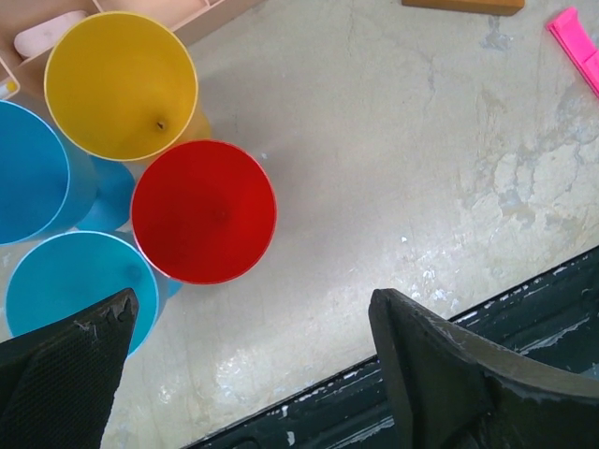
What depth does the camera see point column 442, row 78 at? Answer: 419 mm
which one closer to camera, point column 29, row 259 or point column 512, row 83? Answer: Point column 29, row 259
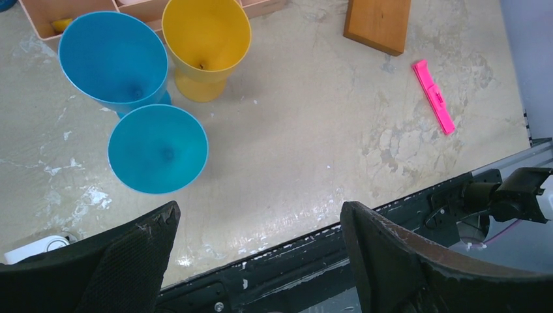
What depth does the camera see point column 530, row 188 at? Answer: 433 mm
